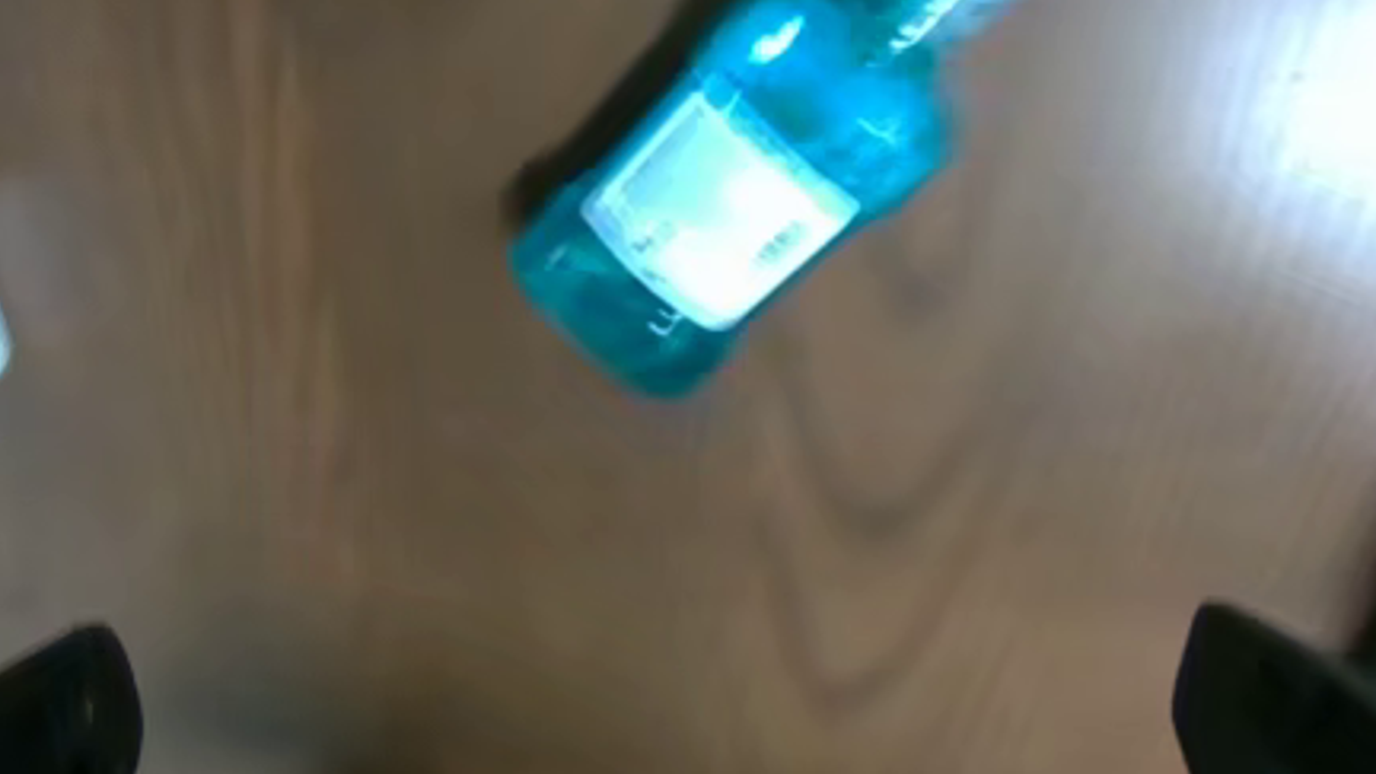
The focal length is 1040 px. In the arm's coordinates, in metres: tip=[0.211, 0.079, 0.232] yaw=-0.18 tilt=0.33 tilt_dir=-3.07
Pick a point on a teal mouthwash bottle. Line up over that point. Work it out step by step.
Teal mouthwash bottle: pixel (791, 141)
Spot straight below the gripper: (903, 75)
Gap right in the picture ≈ -0.028 m
Gap up in the picture ≈ -0.020 m
Picture right, in the arm's axes = (cos(yaw), sin(yaw)) = (cos(-0.18), sin(-0.18)) = (0.984, -0.179)
Picture up, in the arm's axes = (-sin(yaw), cos(yaw)) = (0.179, 0.984)
Move = gap right × picture right + gap up × picture up = -0.028 × (0.984, -0.179) + (-0.020) × (0.179, 0.984) = (-0.031, -0.015) m
Target = tip + move = (0.211, 0.079) + (-0.031, -0.015) = (0.180, 0.064) m
Length of the move = √((-0.031)² + (-0.015)²) = 0.034 m
Lined up before moving (within 0.02 m)? 0.034 ≥ 0.02, so no
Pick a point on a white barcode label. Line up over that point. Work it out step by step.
White barcode label: pixel (715, 211)
Spot straight below the gripper: (903, 75)
Gap right in the picture ≈ -0.048 m
Gap up in the picture ≈ -0.042 m
Picture right, in the arm's axes = (cos(yaw), sin(yaw)) = (cos(-0.18), sin(-0.18)) = (0.984, -0.179)
Picture up, in the arm's axes = (-sin(yaw), cos(yaw)) = (0.179, 0.984)
Move = gap right × picture right + gap up × picture up = -0.048 × (0.984, -0.179) + (-0.042) × (0.179, 0.984) = (-0.055, -0.033) m
Target = tip + move = (0.211, 0.079) + (-0.055, -0.033) = (0.156, 0.046) m
Length of the move = √((-0.055)² + (-0.033)²) = 0.064 m
Lined up before moving (within 0.02 m)? 0.064 ≥ 0.02, so no
